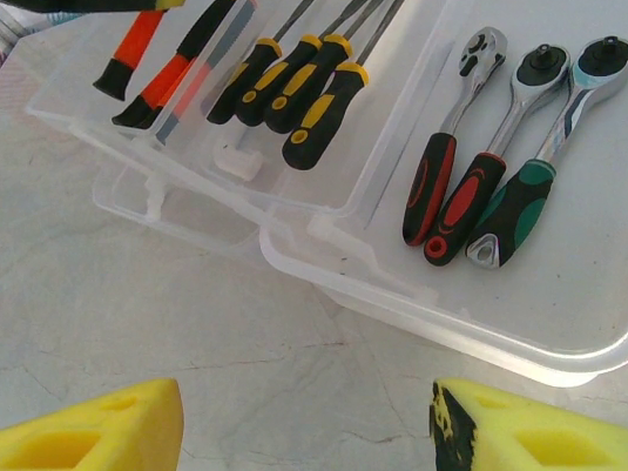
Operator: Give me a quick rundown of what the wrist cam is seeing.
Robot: Clear plastic bins holding hand tools sit on a light grey, marble-look surface. One bin has screwdrivers with black and yellow handles next to some orange and black handled tools, and the bin on the right has three ratchets with red/black and green/black grips. Two yellow gripper fingers show at the bottom edge.
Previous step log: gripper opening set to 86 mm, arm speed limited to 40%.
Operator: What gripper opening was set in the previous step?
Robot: 86 mm
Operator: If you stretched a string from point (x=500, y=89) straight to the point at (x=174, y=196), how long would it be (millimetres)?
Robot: 248 mm.
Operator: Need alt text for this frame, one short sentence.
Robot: Hand tools sorted in clear plastic bins, seen from above a yellow two-finger gripper.
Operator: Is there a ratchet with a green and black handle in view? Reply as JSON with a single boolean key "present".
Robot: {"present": true}
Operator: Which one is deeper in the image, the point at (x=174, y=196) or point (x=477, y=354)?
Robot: The point at (x=174, y=196).
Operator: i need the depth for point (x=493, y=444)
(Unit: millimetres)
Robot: 66 mm.
